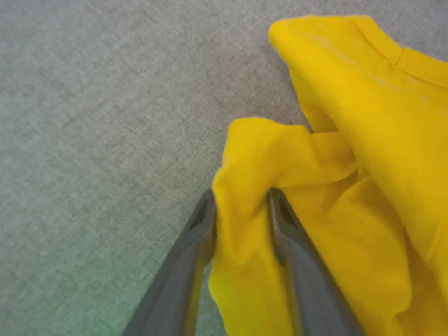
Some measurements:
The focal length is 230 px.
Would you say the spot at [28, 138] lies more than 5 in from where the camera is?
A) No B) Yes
A
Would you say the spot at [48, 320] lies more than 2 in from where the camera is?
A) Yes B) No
A
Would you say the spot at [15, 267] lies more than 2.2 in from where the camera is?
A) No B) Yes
B
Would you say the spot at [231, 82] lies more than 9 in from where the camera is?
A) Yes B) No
B
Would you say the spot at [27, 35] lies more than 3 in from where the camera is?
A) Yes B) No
A
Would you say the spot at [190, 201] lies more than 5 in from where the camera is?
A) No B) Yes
A
